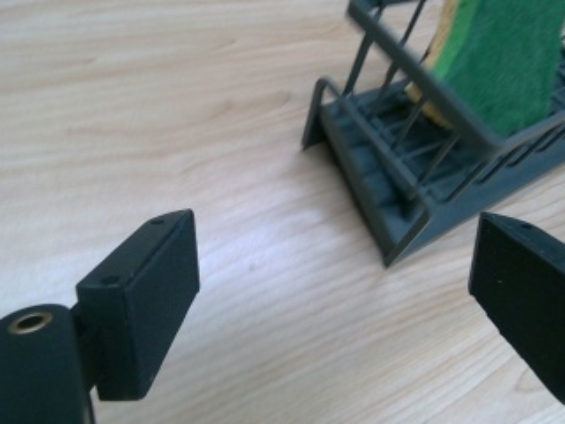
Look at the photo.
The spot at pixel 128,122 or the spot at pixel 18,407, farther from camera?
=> spot at pixel 128,122
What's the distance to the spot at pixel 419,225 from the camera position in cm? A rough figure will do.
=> 18
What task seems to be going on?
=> The gripper may be about to pick up or has just placed something at a dark rack on a table.
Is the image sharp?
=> No, it looks somewhat soft and blurry.
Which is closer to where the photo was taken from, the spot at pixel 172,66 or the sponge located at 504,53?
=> sponge located at 504,53
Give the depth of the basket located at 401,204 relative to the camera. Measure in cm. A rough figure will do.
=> 21
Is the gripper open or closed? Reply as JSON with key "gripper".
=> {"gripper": "open"}
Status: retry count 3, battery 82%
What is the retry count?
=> The retry count is 3.
